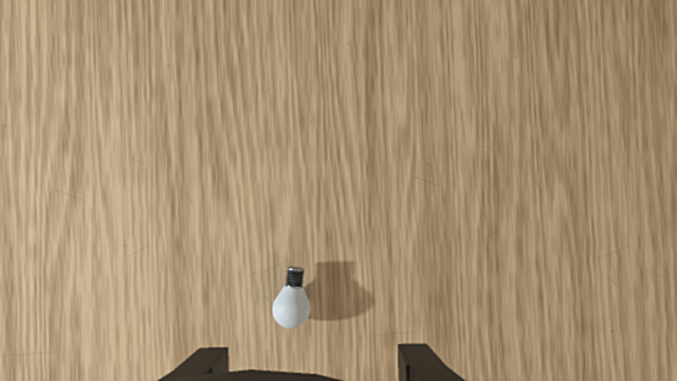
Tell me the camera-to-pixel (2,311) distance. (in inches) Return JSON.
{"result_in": 10.6}
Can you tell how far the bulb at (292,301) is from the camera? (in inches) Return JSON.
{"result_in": 10.1}
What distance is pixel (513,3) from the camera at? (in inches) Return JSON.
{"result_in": 11.4}
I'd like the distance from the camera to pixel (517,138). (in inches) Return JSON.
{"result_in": 11.3}
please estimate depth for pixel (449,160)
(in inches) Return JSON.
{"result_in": 11.2}
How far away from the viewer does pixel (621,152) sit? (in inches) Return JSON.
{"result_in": 11.5}
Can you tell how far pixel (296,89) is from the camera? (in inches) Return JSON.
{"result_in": 11.1}
